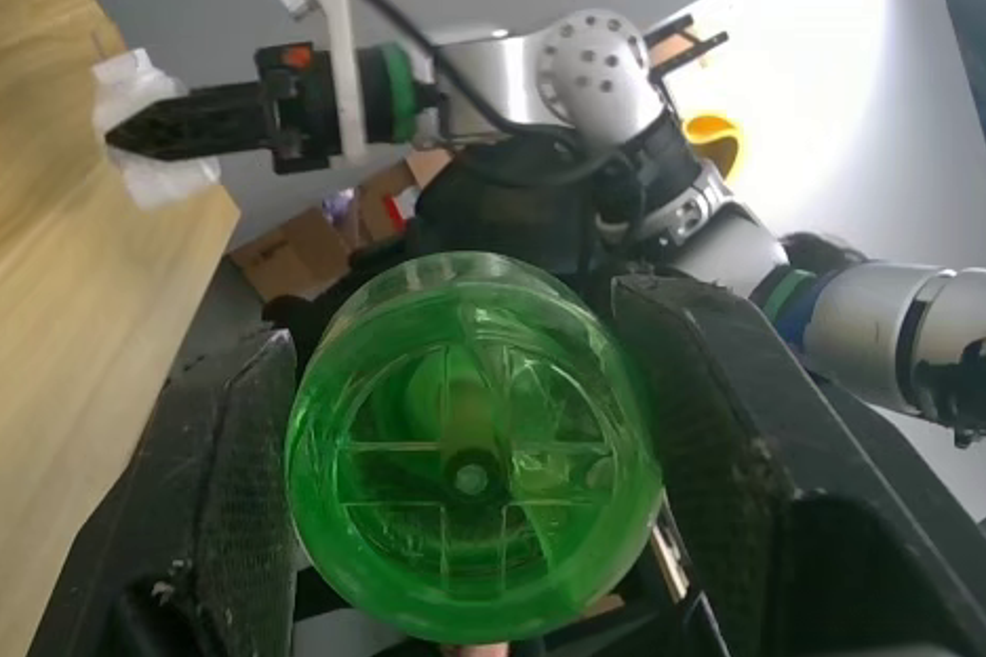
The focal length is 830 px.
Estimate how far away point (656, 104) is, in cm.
40.3
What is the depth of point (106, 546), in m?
0.064
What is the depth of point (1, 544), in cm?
33.8
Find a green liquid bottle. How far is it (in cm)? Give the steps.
Position in the image: (477, 476)
Endpoints: (418, 259), (513, 639)
Size in pixels = sqrt((513 - 418)^2 + (639 - 259)^2) = 392 px
Physical size ≈ 4.7 cm
Depth = focal length * physical size / size in pixels = 830 * 4.7 / 392 = 10.0 cm
